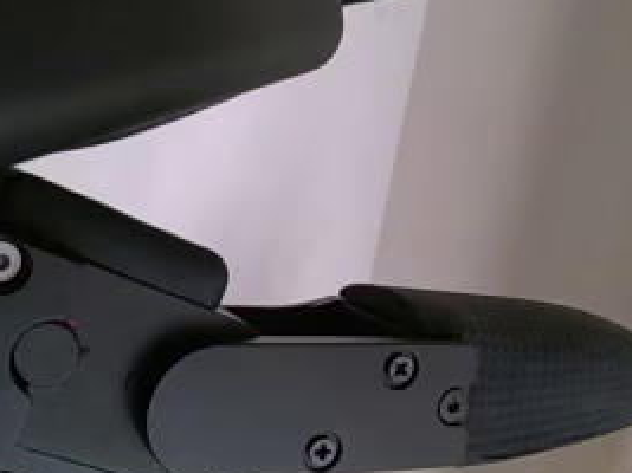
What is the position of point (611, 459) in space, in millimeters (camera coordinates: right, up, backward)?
(171, -130, -548)

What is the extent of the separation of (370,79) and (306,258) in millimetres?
106

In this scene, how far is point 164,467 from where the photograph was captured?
92mm

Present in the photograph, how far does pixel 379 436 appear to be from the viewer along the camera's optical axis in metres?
0.10

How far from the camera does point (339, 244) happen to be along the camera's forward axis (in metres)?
0.54

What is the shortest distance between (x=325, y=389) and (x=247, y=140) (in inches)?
12.49

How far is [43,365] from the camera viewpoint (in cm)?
8.6

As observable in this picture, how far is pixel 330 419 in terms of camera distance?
9.5 centimetres

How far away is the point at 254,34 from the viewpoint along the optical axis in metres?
0.08

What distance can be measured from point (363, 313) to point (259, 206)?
32.9 cm

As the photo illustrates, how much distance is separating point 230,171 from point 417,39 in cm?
21.8

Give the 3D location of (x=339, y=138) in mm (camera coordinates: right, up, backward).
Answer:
(12, 52, -498)

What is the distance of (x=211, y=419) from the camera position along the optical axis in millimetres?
90

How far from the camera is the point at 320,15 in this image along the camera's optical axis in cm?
9.2

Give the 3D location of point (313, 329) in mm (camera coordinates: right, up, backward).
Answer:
(0, -10, -98)

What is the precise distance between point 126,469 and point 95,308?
0.02m

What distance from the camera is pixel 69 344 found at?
0.285 feet
